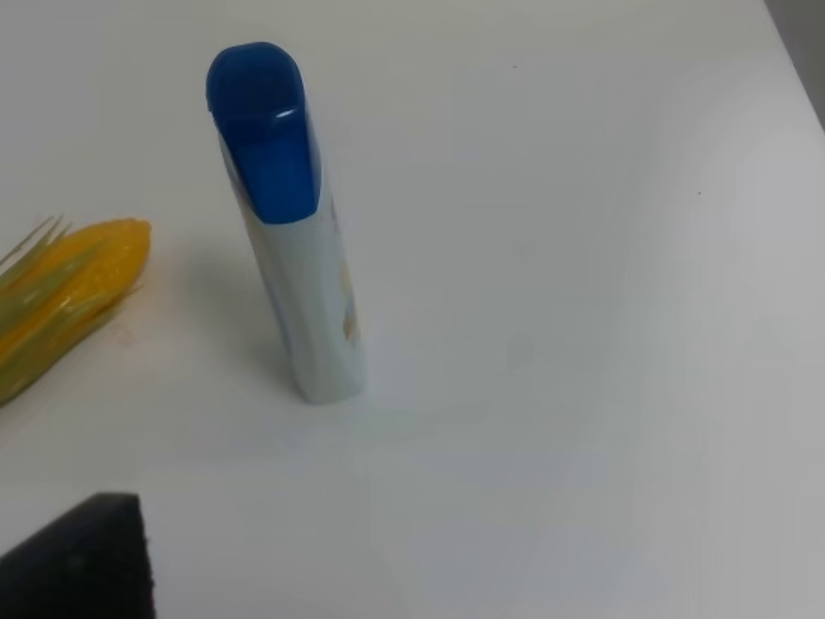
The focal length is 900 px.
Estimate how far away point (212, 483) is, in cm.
40.1
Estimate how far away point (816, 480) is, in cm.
40.2
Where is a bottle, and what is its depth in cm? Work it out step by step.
Position in the image: (287, 224)
Endpoints: (248, 233), (334, 211)
Size in pixels = sqrt((334 - 248)**2 + (233 - 211)**2) = 89 px
Physical size ~ 3.2 cm
Distance = focal length * physical size / size in pixels = 900 * 3.2 / 89 = 32.4 cm
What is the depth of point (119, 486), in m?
0.400
